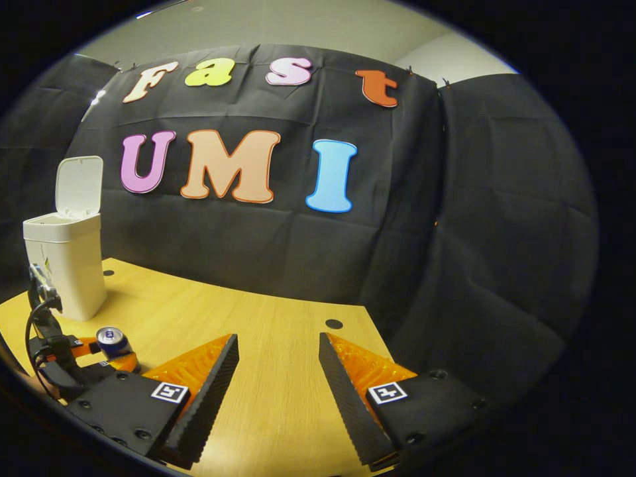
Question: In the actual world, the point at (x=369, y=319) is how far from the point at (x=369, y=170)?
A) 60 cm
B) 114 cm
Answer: A)

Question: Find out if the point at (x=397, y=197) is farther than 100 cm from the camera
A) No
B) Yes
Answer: A)

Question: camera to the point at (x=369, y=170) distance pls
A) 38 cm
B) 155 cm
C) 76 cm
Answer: C)

